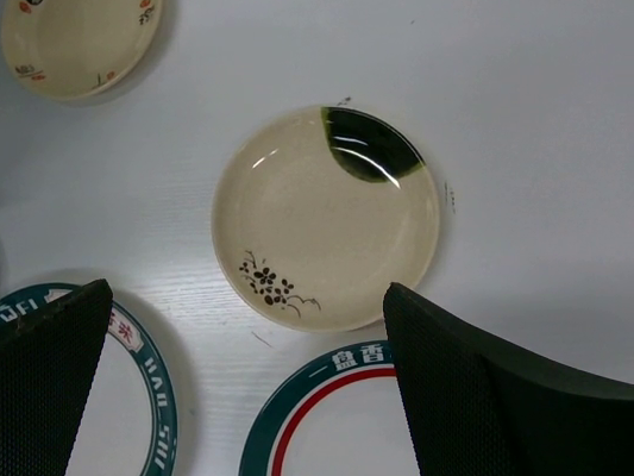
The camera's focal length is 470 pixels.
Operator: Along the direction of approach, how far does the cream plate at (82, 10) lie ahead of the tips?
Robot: Approximately 31.7 centimeters.
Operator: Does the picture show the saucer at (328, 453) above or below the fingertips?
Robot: The saucer at (328, 453) appears below the fingertips in the picture.
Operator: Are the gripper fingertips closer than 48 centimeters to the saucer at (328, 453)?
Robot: yes
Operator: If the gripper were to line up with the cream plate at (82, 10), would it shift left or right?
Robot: For the cream plate at (82, 10), it's left.
